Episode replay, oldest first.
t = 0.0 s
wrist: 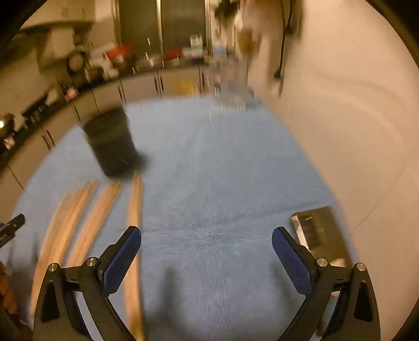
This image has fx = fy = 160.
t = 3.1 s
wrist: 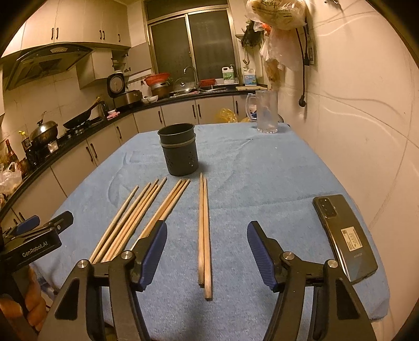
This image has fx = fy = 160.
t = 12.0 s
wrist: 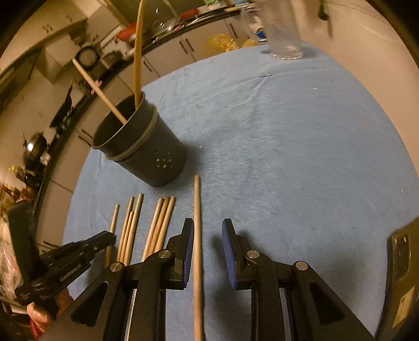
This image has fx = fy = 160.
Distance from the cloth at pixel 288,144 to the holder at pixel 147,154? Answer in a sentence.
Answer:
Measured in 3D, the distance from the holder at pixel 147,154 to the cloth at pixel 288,144 is 15.3 cm.
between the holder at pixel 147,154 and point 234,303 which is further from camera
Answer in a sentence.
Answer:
In terms of distance to the camera, between the holder at pixel 147,154 and point 234,303 the larger belongs to the holder at pixel 147,154.
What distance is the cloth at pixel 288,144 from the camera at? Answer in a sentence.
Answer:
From the lens, the cloth at pixel 288,144 is about 15.9 cm away.
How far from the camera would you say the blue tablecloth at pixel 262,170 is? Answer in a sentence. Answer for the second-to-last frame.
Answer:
The depth at the blue tablecloth at pixel 262,170 is 33.3 cm.
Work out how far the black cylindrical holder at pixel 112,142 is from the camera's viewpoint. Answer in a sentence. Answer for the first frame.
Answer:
The range from the camera to the black cylindrical holder at pixel 112,142 is 20.4 cm.
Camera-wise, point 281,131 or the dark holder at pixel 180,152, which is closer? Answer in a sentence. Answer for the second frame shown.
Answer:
Between point 281,131 and the dark holder at pixel 180,152, the one closer to the camera is the dark holder at pixel 180,152.
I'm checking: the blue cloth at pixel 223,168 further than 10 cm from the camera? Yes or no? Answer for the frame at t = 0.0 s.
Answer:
Yes.
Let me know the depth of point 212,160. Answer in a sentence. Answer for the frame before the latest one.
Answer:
The distance from the camera to point 212,160 is 40.0 cm.
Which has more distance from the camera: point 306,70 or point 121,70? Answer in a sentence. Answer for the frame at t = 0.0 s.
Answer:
Of the pair point 121,70 and point 306,70, the one farther out is point 121,70.
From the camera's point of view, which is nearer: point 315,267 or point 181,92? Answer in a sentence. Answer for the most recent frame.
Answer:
Weighing point 315,267 against point 181,92 for camera distance, the nearer is point 315,267.
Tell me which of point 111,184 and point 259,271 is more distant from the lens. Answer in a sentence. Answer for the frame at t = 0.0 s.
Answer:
When point 111,184 and point 259,271 are compared by camera distance, the farther is point 111,184.
